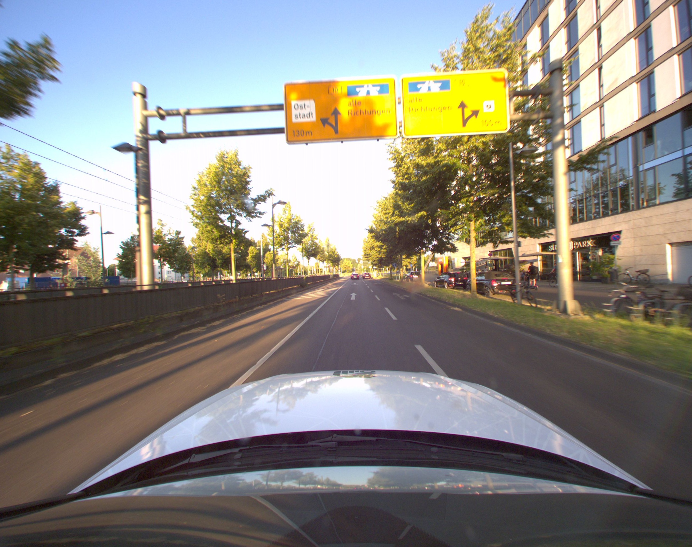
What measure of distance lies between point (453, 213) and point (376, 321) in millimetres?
7507

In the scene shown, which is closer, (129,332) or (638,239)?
(129,332)

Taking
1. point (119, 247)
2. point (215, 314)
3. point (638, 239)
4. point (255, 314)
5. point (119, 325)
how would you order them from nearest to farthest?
point (119, 325) < point (215, 314) < point (255, 314) < point (638, 239) < point (119, 247)

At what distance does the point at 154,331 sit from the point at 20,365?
2686mm

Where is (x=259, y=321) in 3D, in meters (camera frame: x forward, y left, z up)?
(8.82, 3.12, -1.67)

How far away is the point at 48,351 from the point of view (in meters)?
4.44

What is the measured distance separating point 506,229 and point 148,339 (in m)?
13.5

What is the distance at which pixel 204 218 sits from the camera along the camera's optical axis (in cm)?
1250

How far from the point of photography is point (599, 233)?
19.9 metres

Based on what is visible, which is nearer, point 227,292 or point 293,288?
point 227,292

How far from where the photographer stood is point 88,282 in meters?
40.0

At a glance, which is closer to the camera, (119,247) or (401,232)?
(401,232)

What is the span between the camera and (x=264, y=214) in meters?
12.6

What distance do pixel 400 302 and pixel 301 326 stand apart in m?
7.28

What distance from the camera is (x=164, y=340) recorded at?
20.9 ft

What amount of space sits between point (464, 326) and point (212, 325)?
7.77 metres

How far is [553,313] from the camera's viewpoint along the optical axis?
7605mm

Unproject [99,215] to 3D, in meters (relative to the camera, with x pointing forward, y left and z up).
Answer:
(18.33, 17.78, 3.95)

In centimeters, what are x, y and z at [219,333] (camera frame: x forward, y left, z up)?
(717, 365, -169)

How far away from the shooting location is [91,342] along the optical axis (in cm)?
520

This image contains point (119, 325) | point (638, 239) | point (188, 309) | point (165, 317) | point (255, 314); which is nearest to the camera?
point (119, 325)

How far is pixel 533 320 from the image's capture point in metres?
7.18

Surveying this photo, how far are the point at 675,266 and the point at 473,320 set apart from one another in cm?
1696
